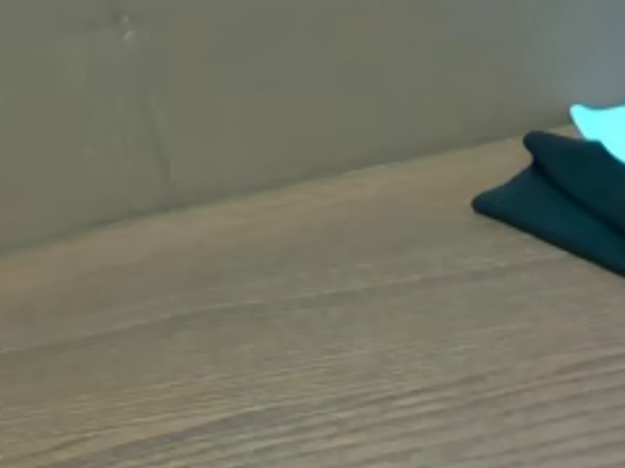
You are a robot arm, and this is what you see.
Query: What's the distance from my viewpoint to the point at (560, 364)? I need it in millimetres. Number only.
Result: 403
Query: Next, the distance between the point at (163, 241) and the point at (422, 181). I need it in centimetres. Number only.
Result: 18.4
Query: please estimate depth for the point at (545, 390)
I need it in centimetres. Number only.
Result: 38.9
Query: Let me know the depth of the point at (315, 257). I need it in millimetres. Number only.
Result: 533
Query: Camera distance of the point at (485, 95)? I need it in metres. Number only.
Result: 0.627
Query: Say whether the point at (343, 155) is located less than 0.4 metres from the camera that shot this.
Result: No.
